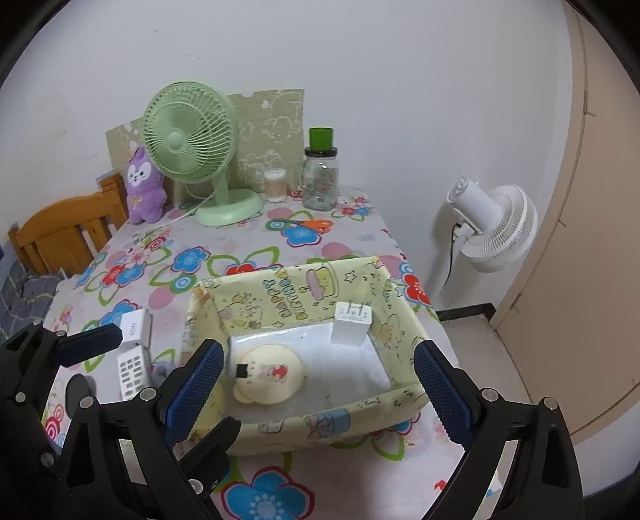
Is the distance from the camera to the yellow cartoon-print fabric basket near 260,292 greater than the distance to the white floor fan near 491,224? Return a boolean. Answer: false
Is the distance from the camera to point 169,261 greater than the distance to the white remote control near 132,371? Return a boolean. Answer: true
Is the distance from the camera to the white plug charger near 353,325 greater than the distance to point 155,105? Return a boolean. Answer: false
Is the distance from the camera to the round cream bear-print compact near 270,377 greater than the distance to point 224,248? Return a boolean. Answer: false
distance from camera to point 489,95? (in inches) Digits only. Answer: 18
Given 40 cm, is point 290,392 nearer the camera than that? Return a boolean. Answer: true
